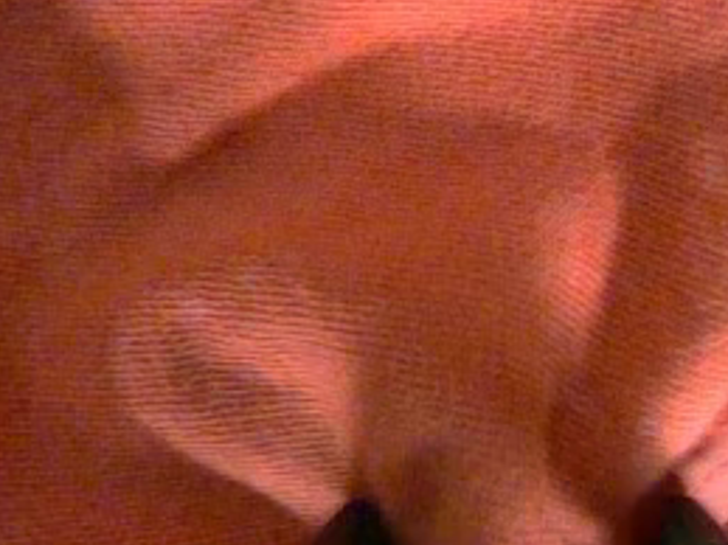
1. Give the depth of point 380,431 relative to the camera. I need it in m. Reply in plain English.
The estimated depth of point 380,431 from the camera is 0.098 meters.
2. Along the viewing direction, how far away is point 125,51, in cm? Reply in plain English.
The camera is separated from point 125,51 by 10.5 centimeters.
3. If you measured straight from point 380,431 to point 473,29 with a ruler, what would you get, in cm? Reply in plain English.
Taking depth into account, point 380,431 and point 473,29 are 4.3 centimeters apart.
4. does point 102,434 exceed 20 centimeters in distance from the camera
No
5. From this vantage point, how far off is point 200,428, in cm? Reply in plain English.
Point 200,428 appears at a camera distance of 10.7 centimeters.
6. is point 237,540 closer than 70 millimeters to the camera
No
